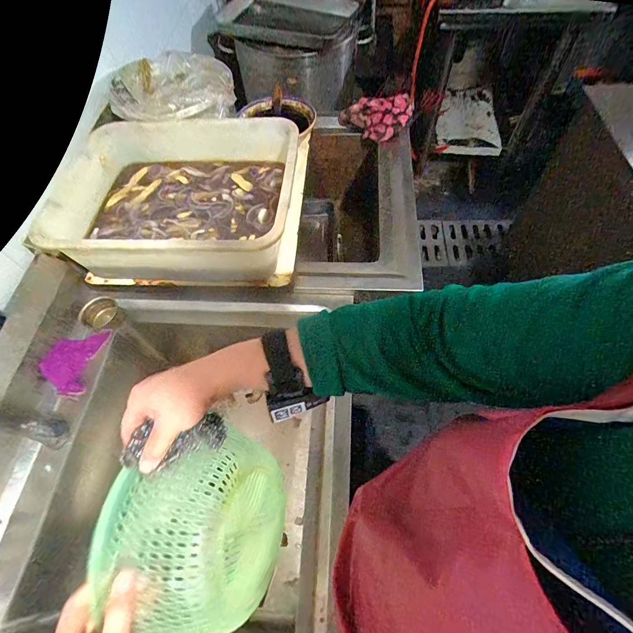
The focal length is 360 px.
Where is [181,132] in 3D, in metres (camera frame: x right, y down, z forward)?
(-0.299, -0.408, 0.788)

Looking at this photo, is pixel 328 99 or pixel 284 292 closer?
pixel 284 292

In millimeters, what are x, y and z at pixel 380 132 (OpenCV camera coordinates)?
(171, -490, 949)

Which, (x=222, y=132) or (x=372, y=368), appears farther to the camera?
(x=222, y=132)

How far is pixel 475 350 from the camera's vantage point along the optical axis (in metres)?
0.297

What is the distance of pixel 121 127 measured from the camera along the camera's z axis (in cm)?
75.1

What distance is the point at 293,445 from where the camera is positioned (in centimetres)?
82.4

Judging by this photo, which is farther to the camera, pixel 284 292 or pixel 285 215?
pixel 284 292

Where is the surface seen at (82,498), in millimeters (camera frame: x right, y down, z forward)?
(-439, 342, 667)

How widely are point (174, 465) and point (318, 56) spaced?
56.22 inches

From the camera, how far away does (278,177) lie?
770mm

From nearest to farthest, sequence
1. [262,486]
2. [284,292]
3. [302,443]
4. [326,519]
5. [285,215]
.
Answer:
1. [262,486]
2. [326,519]
3. [285,215]
4. [284,292]
5. [302,443]

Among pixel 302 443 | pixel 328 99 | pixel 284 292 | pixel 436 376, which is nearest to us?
pixel 436 376

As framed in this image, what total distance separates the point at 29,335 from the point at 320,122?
0.875 meters

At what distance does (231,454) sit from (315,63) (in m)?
1.428

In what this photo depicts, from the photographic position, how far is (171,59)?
2.983 feet

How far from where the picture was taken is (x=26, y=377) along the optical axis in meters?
0.613

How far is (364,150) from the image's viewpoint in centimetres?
94.6

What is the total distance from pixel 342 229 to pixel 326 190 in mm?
142

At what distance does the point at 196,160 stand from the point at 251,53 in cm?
90.7

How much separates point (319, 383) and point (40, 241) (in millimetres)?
550

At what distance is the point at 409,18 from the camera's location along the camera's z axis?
1506 millimetres

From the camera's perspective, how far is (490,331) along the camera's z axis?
0.934 ft
